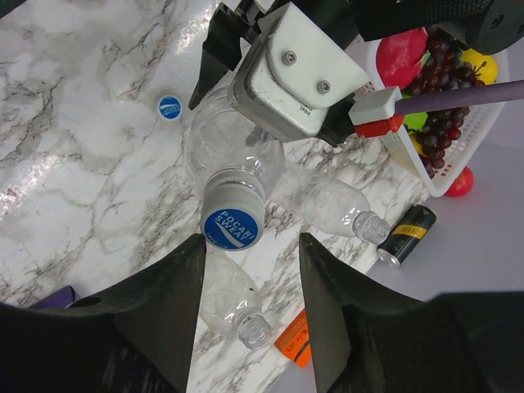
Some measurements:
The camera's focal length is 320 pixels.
(1) If this scene were split into depth-ordered layers for compositing, would the layer for the cap near 233,209 sit below the layer for the bottle near 328,204?
[A] no
[B] yes
Solution: A
(2) Which direction, right or left, in the image should the bottle near 328,204 be carried to place it onto the cap near 233,209?
[A] right
[B] left
Solution: B
(3) In a frame centered on the cap near 233,209 with image x pointing right, is the x coordinate of the bottle near 328,204 positive or negative?
[A] positive
[B] negative
Solution: A
